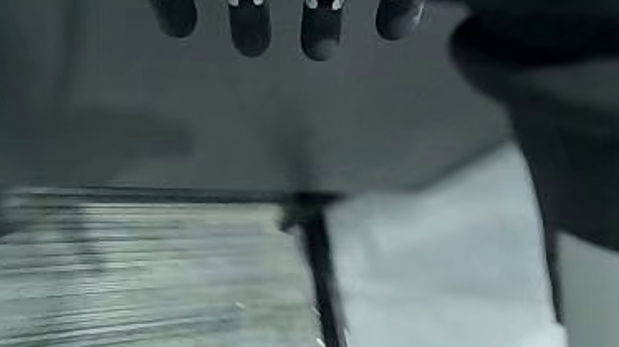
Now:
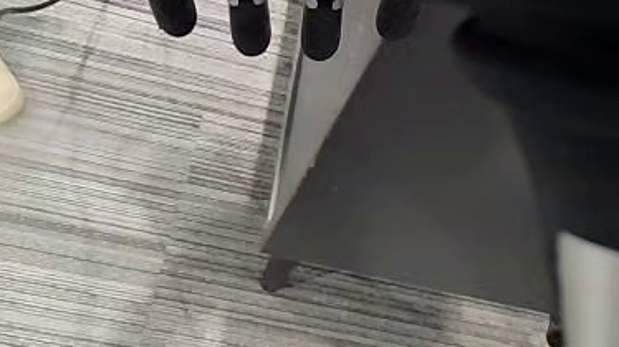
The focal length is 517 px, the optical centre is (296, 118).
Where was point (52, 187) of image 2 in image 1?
out of view
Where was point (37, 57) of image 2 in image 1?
out of view
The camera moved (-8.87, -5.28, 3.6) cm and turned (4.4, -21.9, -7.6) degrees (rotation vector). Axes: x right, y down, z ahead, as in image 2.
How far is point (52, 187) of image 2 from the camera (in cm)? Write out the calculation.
Match in image 1: out of view, so can't triangulate
Depth by eye ≈ 60.7 cm
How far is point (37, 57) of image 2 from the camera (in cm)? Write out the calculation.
Match in image 1: out of view, so can't triangulate
Depth by eye ≈ 67.2 cm
